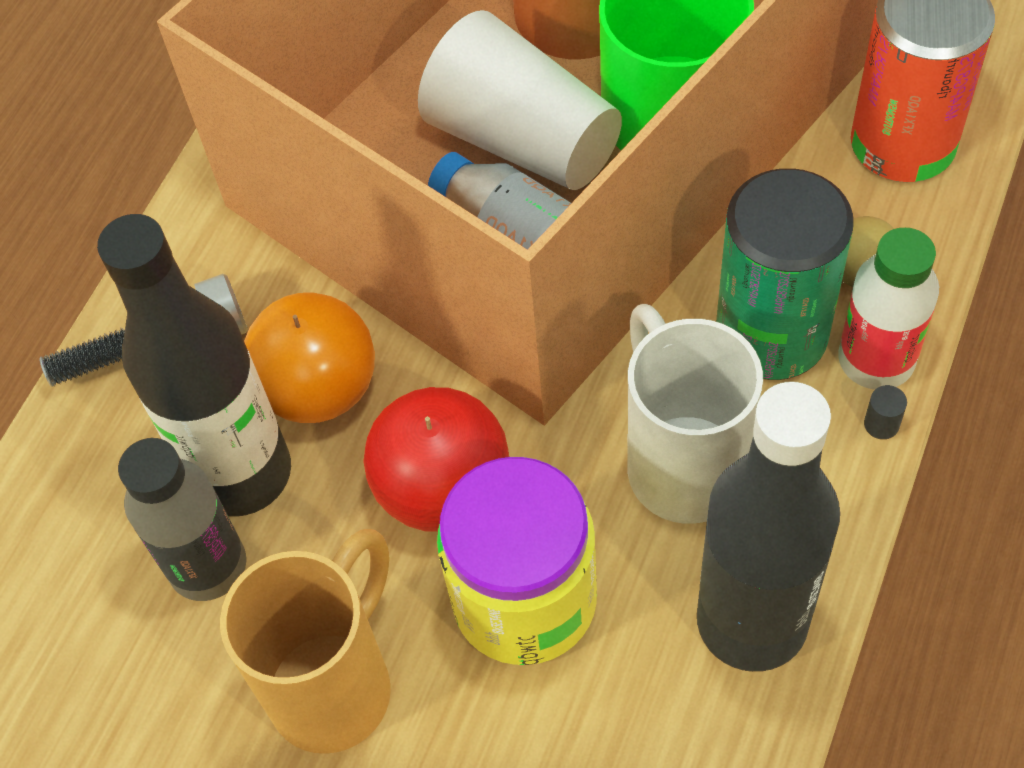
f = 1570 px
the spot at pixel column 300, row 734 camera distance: 79.4 centimeters
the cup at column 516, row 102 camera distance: 93.5 centimeters
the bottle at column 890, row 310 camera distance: 83.6 centimeters
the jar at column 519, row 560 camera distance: 75.6 centimeters
